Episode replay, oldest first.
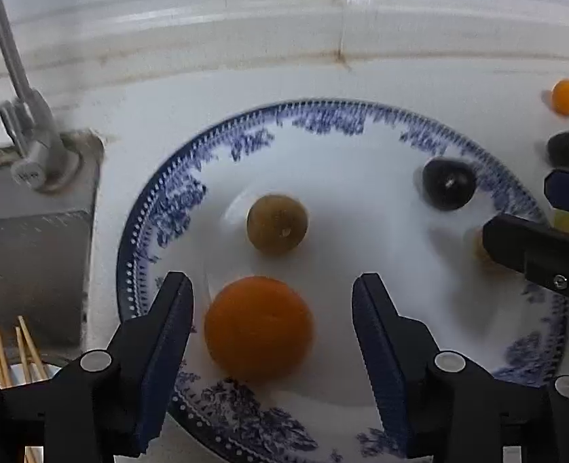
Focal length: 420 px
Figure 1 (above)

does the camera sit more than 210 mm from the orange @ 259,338 Nope
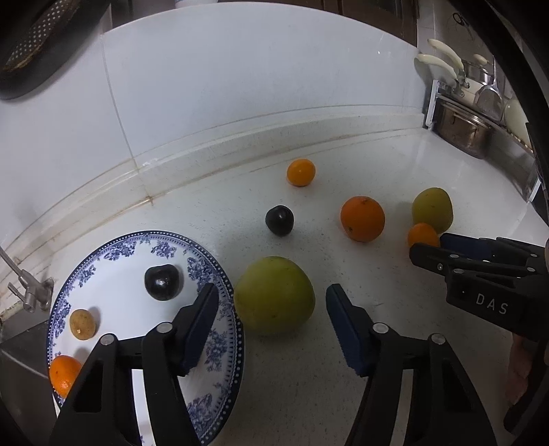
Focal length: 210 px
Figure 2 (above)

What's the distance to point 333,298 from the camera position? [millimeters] Approx. 99 mm
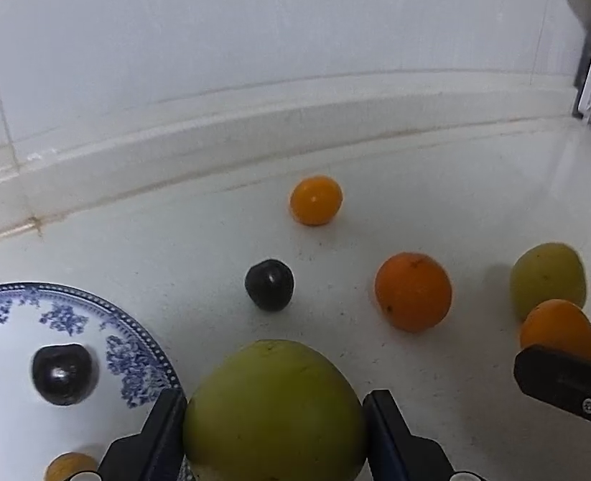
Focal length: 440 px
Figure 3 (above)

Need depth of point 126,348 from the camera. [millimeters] Approx. 192 mm
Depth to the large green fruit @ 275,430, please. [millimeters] Approx. 89 mm
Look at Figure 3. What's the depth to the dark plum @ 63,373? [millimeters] Approx. 166 mm
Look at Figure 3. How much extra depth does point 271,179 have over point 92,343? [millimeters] Approx. 146 mm
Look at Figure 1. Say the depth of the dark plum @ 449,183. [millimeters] Approx. 203 mm
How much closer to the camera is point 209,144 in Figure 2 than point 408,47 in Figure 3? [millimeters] 128 mm
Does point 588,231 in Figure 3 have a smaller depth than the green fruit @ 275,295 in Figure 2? Nope
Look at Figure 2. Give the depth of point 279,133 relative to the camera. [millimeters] Approx. 292 mm
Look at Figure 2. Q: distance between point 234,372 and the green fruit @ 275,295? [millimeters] Approx. 55 mm
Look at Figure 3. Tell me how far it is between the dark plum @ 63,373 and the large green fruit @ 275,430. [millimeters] Approx. 125 mm
